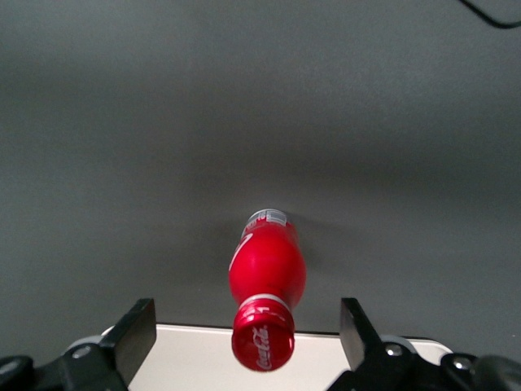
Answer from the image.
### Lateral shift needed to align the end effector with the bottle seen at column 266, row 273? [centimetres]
1.1 centimetres to the right

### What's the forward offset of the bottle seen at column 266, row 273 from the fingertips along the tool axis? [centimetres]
1.5 centimetres

